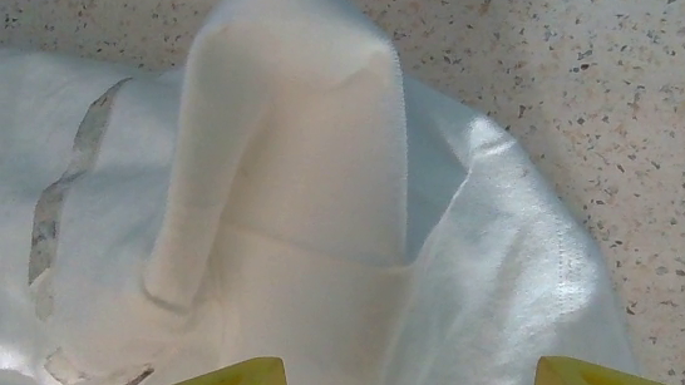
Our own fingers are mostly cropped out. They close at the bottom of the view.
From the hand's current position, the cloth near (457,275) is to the right.
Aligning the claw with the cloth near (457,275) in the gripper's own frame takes 18 mm right and 28 mm down.
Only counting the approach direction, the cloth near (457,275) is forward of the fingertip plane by 75 mm.
